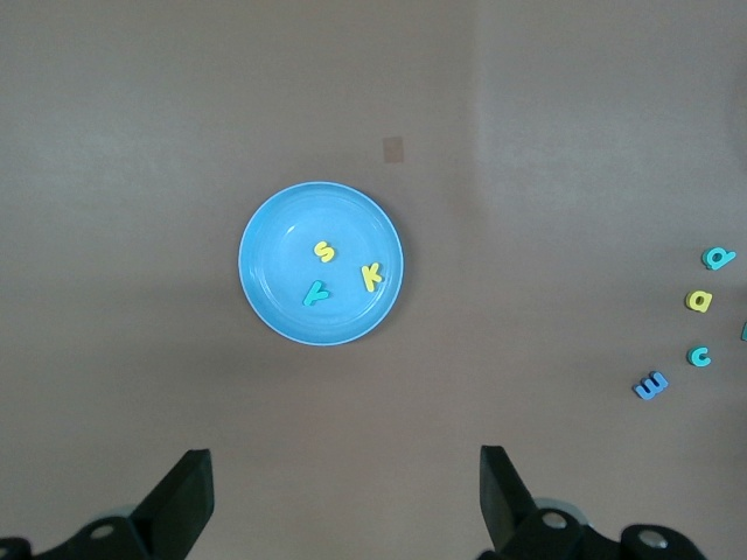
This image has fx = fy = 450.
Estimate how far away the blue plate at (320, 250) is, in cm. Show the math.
Actual span ~ 19.8 cm
Edges: (238, 263), (403, 263)
Span in pixels = 403 - 238 = 165 px
Distance from the camera = focal length * actual span / span in pixels = 450 * 19.8 / 165 = 54.0 cm
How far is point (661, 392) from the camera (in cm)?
57.8
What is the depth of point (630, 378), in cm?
57.6
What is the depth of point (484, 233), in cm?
55.4
